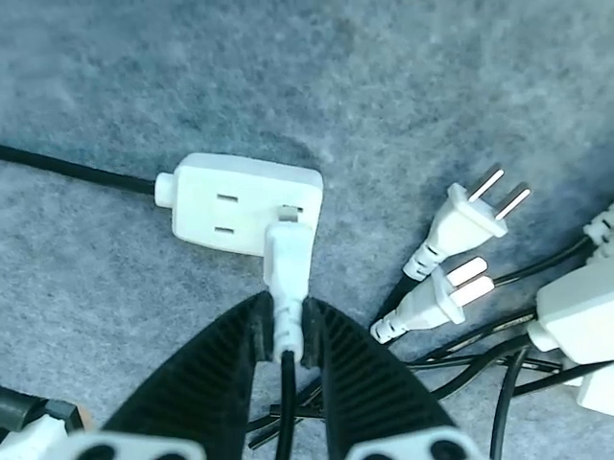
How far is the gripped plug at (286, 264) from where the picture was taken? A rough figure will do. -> 13 centimetres.
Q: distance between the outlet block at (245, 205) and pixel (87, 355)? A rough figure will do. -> 12 centimetres.
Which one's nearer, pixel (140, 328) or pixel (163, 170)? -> Pixel (163, 170).
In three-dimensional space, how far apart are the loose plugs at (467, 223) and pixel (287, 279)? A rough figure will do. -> 7 centimetres.
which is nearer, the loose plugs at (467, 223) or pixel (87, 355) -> The loose plugs at (467, 223).
